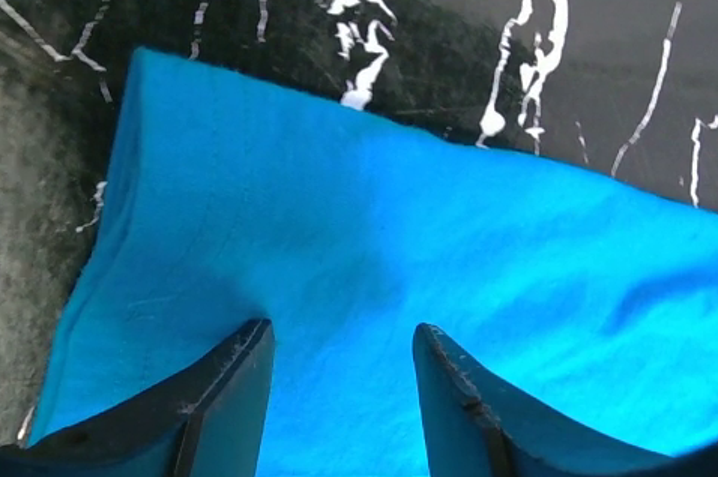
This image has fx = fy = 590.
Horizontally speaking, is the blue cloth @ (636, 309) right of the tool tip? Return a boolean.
true
